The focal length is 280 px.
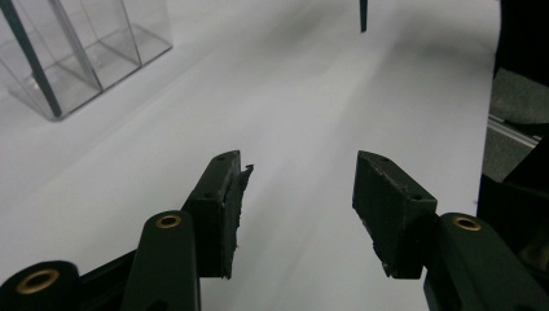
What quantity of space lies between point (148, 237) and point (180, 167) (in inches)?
5.83

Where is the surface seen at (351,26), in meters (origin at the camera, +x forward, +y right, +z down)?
(0.342, 0.094, -0.158)

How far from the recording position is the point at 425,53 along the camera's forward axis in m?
0.332

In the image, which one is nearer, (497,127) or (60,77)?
(60,77)

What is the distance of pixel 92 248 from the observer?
167 millimetres

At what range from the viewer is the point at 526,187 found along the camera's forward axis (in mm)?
368

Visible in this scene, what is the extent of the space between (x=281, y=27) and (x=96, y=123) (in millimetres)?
217

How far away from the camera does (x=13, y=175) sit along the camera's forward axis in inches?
7.26

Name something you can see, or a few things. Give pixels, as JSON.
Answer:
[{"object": "clear box", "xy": [97, 52]}]

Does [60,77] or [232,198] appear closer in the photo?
[232,198]

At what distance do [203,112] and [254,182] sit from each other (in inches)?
3.05

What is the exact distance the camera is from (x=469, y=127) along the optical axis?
27.2cm

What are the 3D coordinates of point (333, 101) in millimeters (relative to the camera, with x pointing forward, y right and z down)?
(264, 55, -51)

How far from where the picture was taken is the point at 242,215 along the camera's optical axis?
191 millimetres

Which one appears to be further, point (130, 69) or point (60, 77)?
point (130, 69)

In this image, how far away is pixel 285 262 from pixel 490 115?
147.3cm

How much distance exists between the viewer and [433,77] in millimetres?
309

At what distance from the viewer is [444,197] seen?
0.222 metres
